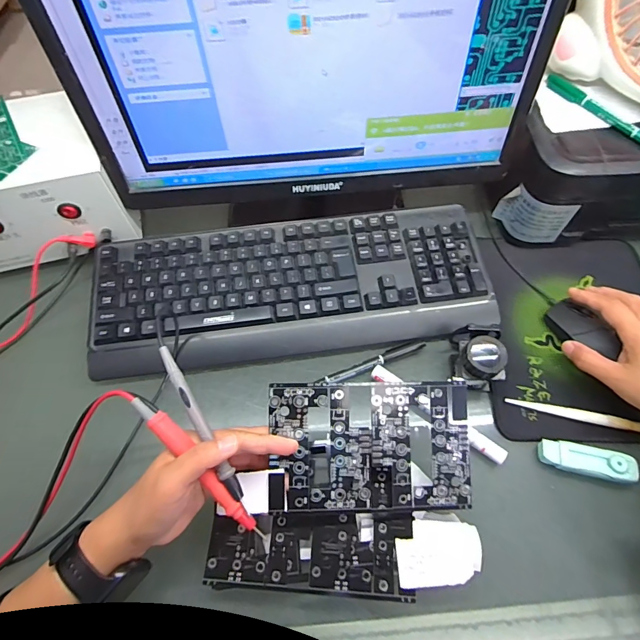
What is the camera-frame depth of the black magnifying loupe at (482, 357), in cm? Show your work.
Edges: (476, 326), (476, 389)
True size across the line of sight ~ 6.2 cm
Size in the image = 389 - 326 = 63 px
Focal length ~ 400 px
Distance = focal length * true size / size in the image = 400 * 6.2 / 63 = 39.4 cm
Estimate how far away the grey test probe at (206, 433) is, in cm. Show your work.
Edges: (162, 345), (240, 501)
True size across the line of sight ~ 13.3 cm
Size in the image = sqrt((240 - 162)**2 + (501 - 345)**2) = 174 px
Distance = focal length * true size / size in the image = 400 * 13.3 / 174 = 30.6 cm
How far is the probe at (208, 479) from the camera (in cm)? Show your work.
Edges: (137, 397), (266, 539)
True size across the line of sight ~ 14.3 cm
Size in the image = sqrt((266 - 137)**2 + (539 - 397)**2) = 192 px
Distance = focal length * true size / size in the image = 400 * 14.3 / 192 = 29.8 cm
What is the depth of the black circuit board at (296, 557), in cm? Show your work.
Edges: (206, 557), (396, 557)
True size across the line of sight ~ 15.4 cm
Size in the image = 396 - 206 = 190 px
Distance = focal length * true size / size in the image = 400 * 15.4 / 190 = 32.4 cm
